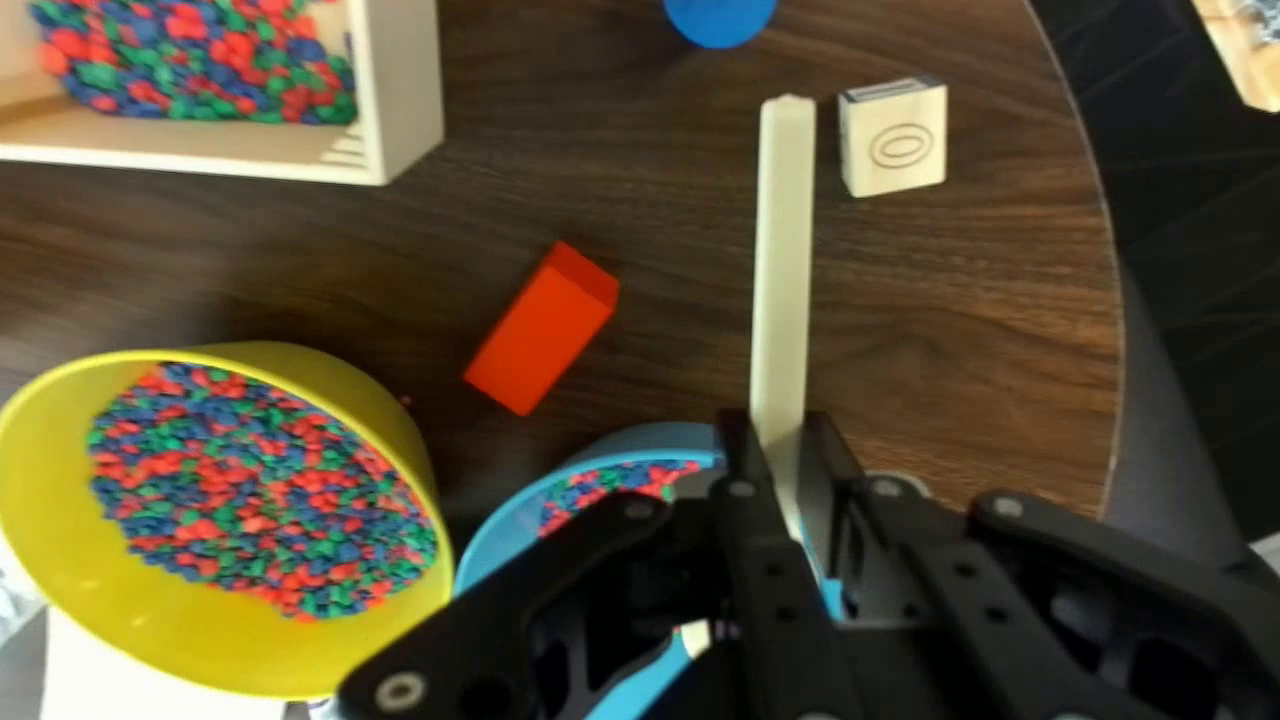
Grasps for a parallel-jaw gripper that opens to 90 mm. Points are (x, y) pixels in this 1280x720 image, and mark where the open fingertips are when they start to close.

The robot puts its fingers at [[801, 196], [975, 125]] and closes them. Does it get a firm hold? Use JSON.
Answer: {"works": true}

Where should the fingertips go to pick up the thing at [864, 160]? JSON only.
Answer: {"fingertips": [[805, 140], [959, 117]]}

